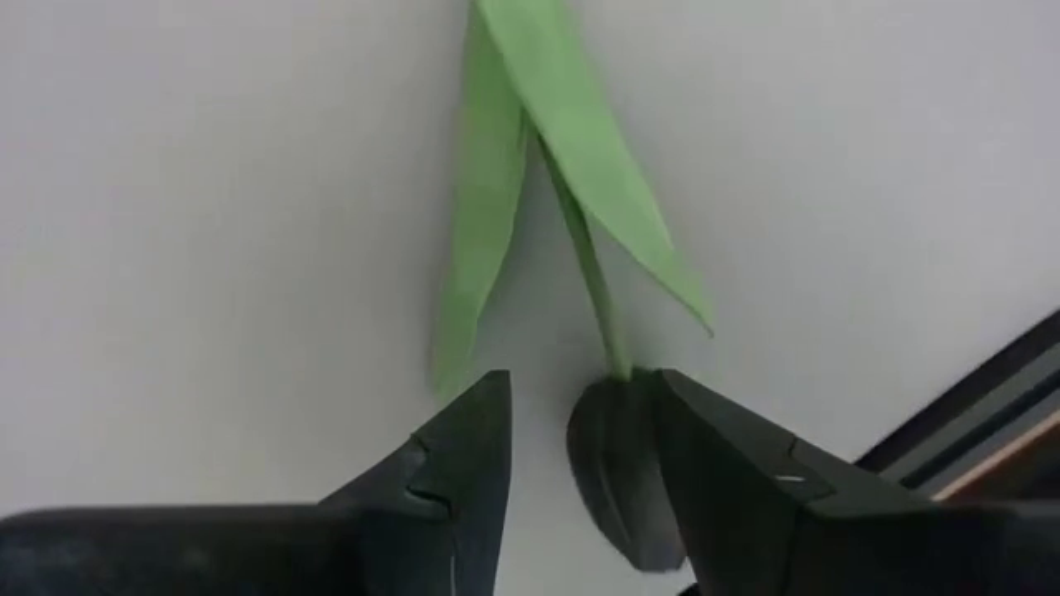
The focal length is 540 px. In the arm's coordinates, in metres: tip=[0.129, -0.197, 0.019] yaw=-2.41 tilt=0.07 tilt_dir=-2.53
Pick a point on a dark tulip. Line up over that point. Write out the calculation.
Dark tulip: pixel (621, 464)
Spot straight below the gripper: (571, 348)
Offset right in the image ≈ 0.009 m
Offset up in the image ≈ -0.020 m
Image right, in the arm's axes = (cos(yaw), sin(yaw)) = (cos(-2.41), sin(-2.41)) = (-0.744, -0.668)
Image up, in the arm's axes = (-sin(yaw), cos(yaw)) = (0.668, -0.744)
Move = offset right × image right + offset up × image up = 0.009 × (-0.744, -0.668) + (-0.020) × (0.668, -0.744) = (-0.020, 0.009) m
Goal = tip + move = (0.129, -0.197) + (-0.020, 0.009) = (0.109, -0.188) m
Length of the move = √((-0.020)² + 0.009²) = 0.022 m
Lined up before the move (within 0.02 m)? 0.022 ≥ 0.02, so no
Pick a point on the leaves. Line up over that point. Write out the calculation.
Leaves: pixel (491, 182)
Spot straight below the gripper: (571, 348)
Offset right in the image ≈ -0.018 m
Offset up in the image ≈ 0.039 m
Image right, in the arm's axes = (cos(yaw), sin(yaw)) = (cos(-2.41), sin(-2.41)) = (-0.744, -0.668)
Image up, in the arm's axes = (-sin(yaw), cos(yaw)) = (0.668, -0.744)
Move = offset right × image right + offset up × image up = -0.018 × (-0.744, -0.668) + 0.039 × (0.668, -0.744) = (0.039, -0.017) m
Goal = tip + move = (0.129, -0.197) + (0.039, -0.017) = (0.168, -0.214) m
Length of the move = √(0.039² + (-0.017)²) = 0.043 m
Lined up before the move (within 0.02 m)? 0.043 ≥ 0.02, so no
